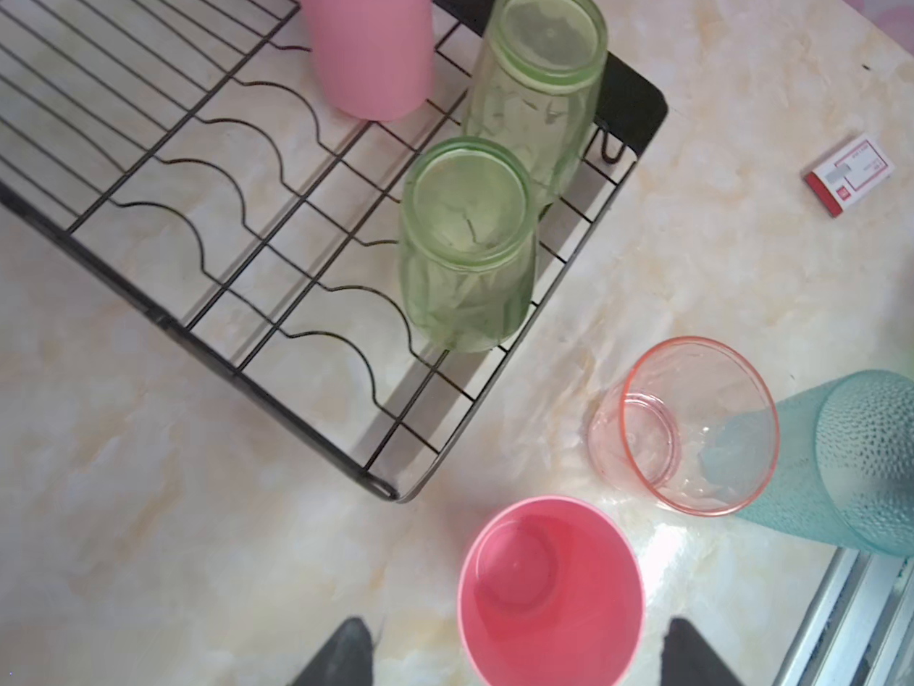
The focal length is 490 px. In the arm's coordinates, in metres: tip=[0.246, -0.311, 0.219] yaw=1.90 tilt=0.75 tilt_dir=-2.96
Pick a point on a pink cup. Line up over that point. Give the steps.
Pink cup: pixel (552, 597)
Going straight down, the gripper lands at: (469, 577)
Error right in the picture ≈ 0.056 m
Error up in the picture ≈ -0.021 m
Picture right, in the arm's axes = (cos(yaw), sin(yaw)) = (cos(1.90), sin(1.90)) = (-0.323, 0.946)
Picture up, in the arm's axes = (-sin(yaw), cos(yaw)) = (-0.946, -0.323)
Move = error right * picture right + error up * picture up = 0.056 * (-0.323, 0.946) + (-0.021) * (-0.946, -0.323) = (0.002, 0.060) m
Target = tip + move = (0.246, -0.311) + (0.002, 0.060) = (0.248, -0.251) m
Distance to move = sqrt(0.002^2 + 0.060^2) = 0.060 m
Already lined up (within 0.02 m)? 0.060 >= 0.02, so no
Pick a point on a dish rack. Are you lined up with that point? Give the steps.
Dish rack: pixel (98, 69)
Going straight down, the gripper lands at: (469, 577)
Error right in the picture ≈ -0.247 m
Error up in the picture ≈ 0.295 m
Picture right, in the arm's axes = (cos(yaw), sin(yaw)) = (cos(1.90), sin(1.90)) = (-0.323, 0.946)
Picture up, in the arm's axes = (-sin(yaw), cos(yaw)) = (-0.946, -0.323)
Move = error right * picture right + error up * picture up = -0.247 * (-0.323, 0.946) + 0.295 * (-0.946, -0.323) = (-0.199, -0.329) m
Target = tip + move = (0.246, -0.311) + (-0.199, -0.329) = (0.047, -0.640) m
Distance to move = sqrt((-0.199)^2 + (-0.329)^2) = 0.385 m
Lined up (within 0.02 m)? 0.385 >= 0.02, so no
